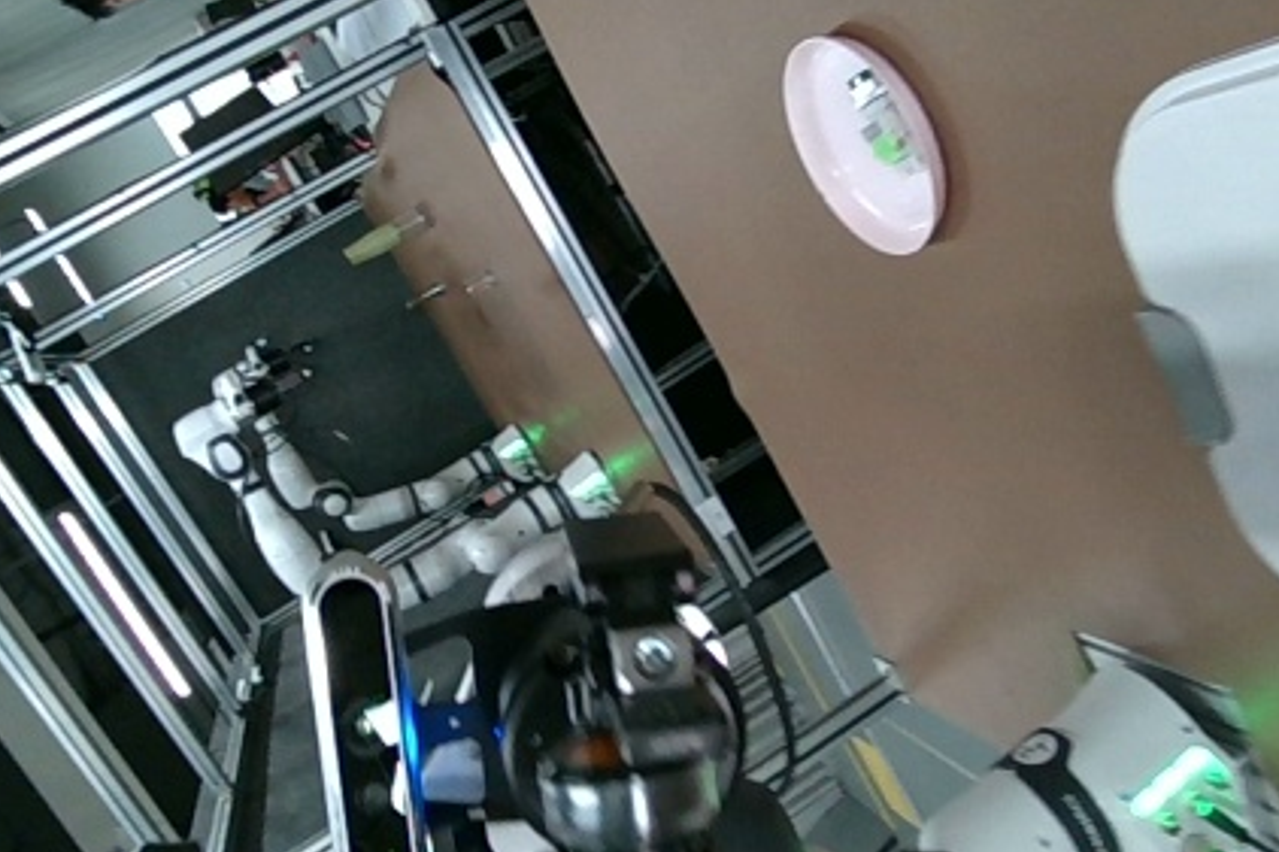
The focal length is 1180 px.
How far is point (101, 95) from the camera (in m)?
1.315
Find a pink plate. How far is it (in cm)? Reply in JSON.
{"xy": [862, 134], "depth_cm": 91.5}
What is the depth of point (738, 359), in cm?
151.7
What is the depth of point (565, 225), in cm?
216.4
